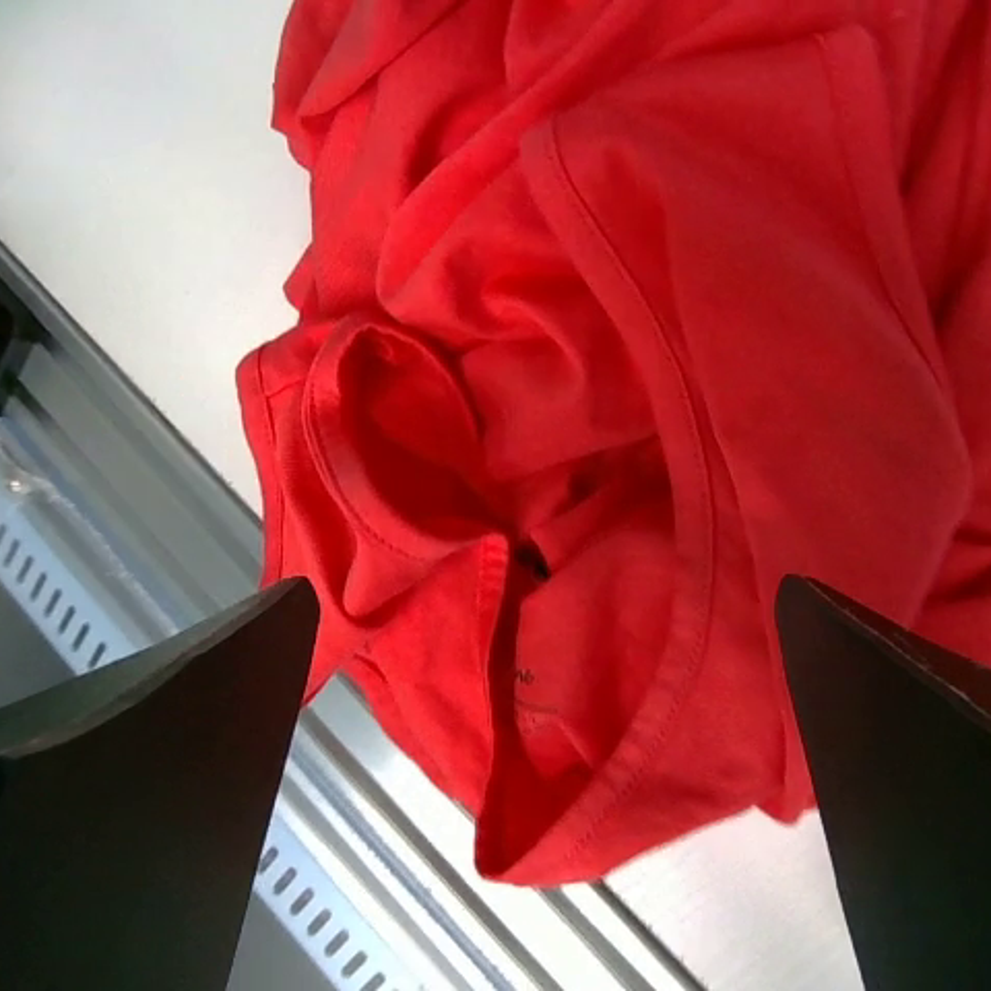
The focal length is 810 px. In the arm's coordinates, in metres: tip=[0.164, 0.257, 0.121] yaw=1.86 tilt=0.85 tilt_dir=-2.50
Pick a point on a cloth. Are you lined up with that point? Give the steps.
Cloth: pixel (696, 300)
Going straight down, the gripper lands at: (632, 553)
Gap right in the image ≈ 0.021 m
Gap up in the image ≈ 0.059 m
Image right, in the arm's axes = (cos(yaw), sin(yaw)) = (cos(1.86), sin(1.86)) = (-0.285, 0.958)
Image up, in the arm's axes = (-sin(yaw), cos(yaw)) = (-0.958, -0.285)
Move = gap right × image right + gap up × image up = 0.021 × (-0.285, 0.958) + 0.059 × (-0.958, -0.285) = (-0.063, 0.003) m
Goal = tip + move = (0.164, 0.257) + (-0.063, 0.003) = (0.101, 0.260) m
Length of the move = √((-0.063)² + 0.003²) = 0.063 m
Lined up (within 0.02 m)? 0.063 ≥ 0.02, so no
